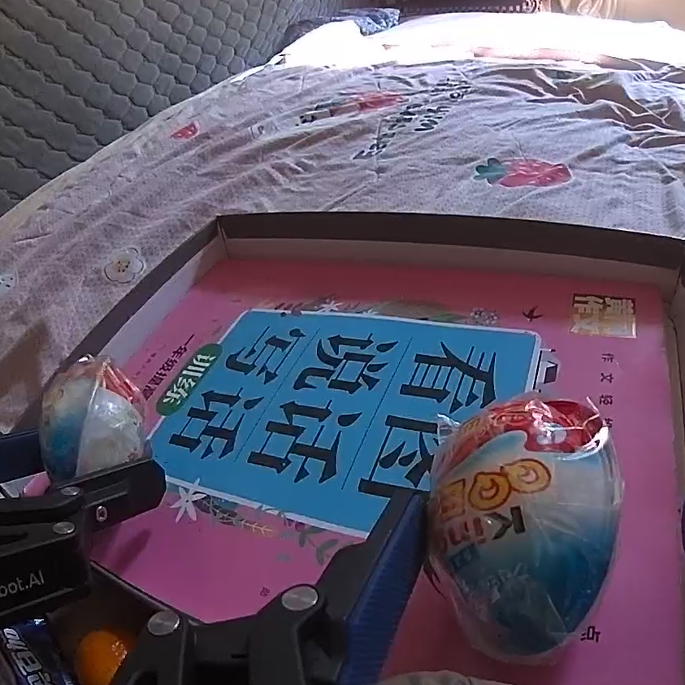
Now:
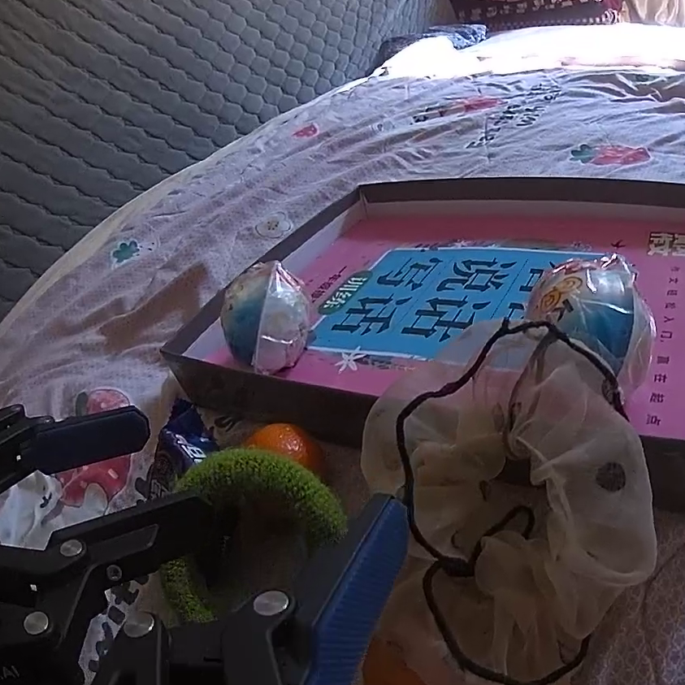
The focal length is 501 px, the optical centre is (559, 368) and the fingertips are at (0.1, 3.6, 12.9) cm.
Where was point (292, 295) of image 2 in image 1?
[121, 412]
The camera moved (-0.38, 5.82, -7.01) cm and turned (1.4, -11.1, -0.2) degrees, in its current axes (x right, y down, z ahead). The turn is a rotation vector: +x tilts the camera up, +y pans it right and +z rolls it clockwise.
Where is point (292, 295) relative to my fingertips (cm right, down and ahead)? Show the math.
Match in image 1: (121, 412)
Lens distortion: too large to triangulate
Estimated depth ≈ 22.7 cm
Right of the camera ≈ -13.5 cm
Down from the camera ≈ -3.7 cm
From the fingertips = (right, down, depth) - fingertips = (-13.5, -3.7, 22.7) - (0.1, 3.6, 12.9) = (-13.6, -7.3, 9.8) cm
Would the fingertips close on that exact spot? no
